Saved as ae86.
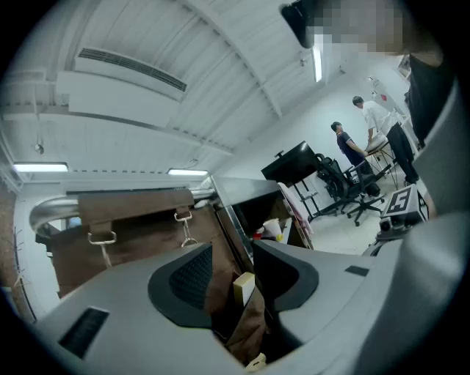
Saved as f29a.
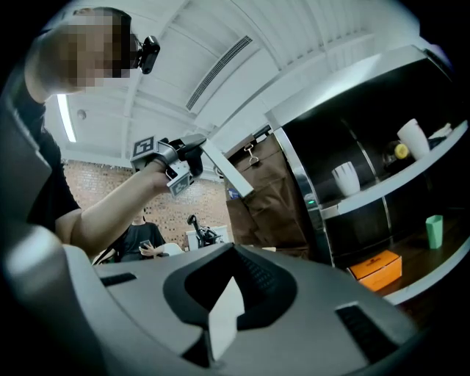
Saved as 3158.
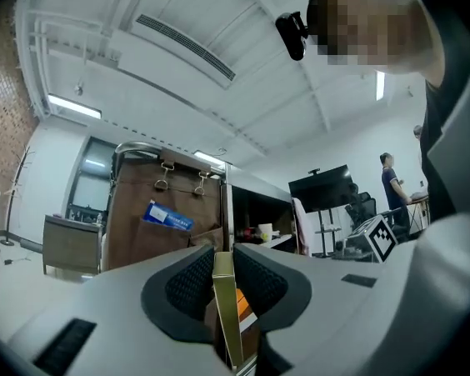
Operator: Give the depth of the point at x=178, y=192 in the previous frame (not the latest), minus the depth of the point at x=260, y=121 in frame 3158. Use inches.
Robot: -94.2 in
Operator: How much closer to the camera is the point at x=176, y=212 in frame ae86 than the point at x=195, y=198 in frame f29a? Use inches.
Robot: 117.9 in
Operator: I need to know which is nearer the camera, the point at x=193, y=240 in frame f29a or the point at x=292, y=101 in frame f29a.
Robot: the point at x=292, y=101 in frame f29a
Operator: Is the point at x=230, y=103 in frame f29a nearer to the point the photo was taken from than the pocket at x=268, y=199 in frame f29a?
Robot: no
